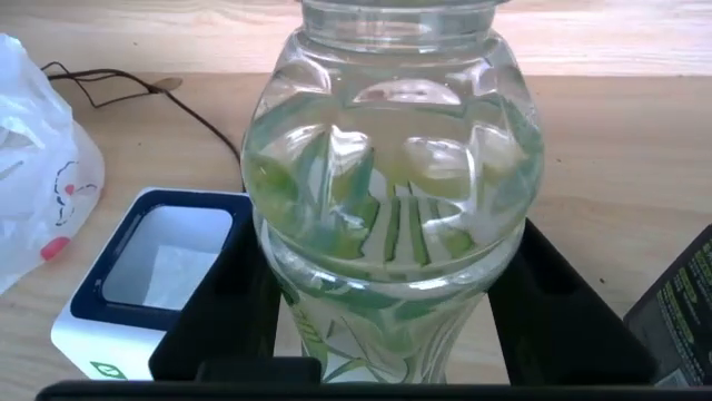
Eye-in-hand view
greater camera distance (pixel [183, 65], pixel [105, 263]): pixel [183, 65]
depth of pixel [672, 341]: 173 mm
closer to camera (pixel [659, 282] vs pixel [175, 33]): pixel [659, 282]
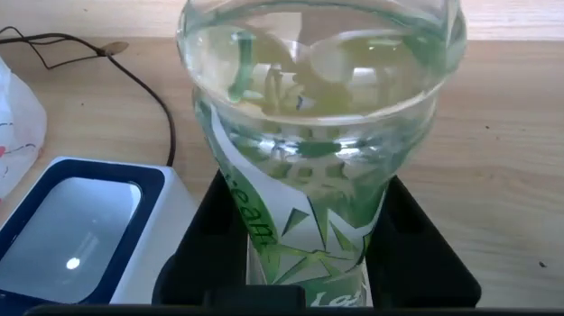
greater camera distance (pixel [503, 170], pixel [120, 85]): pixel [120, 85]
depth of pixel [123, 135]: 312 mm
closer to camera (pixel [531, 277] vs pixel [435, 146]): pixel [531, 277]
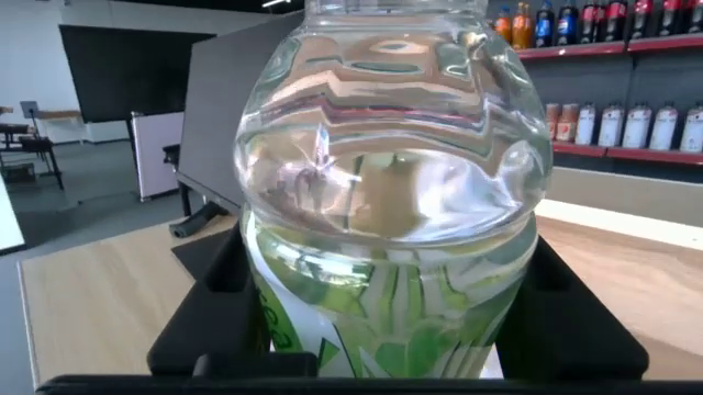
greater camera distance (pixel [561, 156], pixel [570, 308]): pixel [561, 156]
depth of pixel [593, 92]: 1843 mm
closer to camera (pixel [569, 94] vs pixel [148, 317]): pixel [148, 317]
